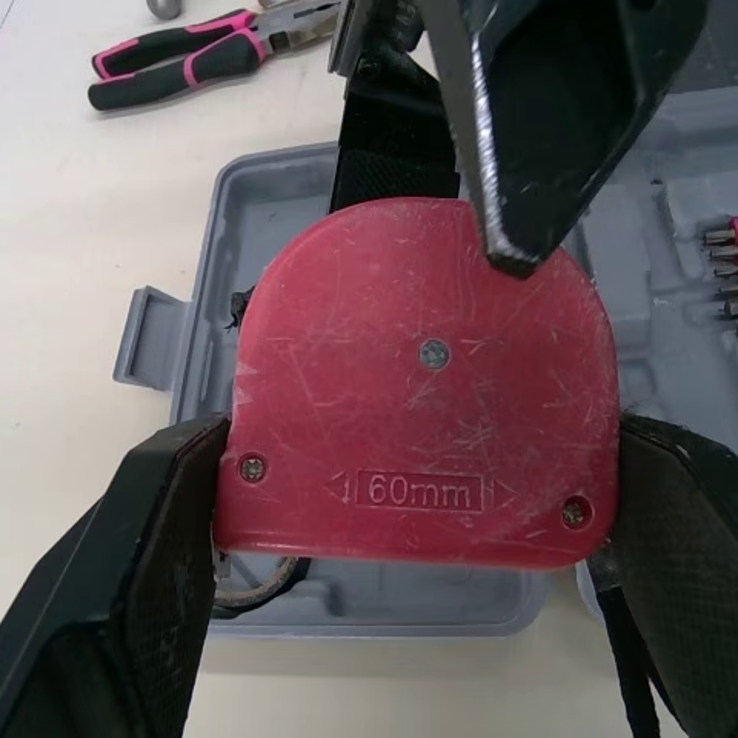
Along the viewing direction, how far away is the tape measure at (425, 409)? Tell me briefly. In camera coordinates, the tape measure at (425, 409) has a depth of 8.7 centimeters.
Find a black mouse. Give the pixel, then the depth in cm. I don't see the black mouse anywhere in the frame.
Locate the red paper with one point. I don't see any red paper in this image.
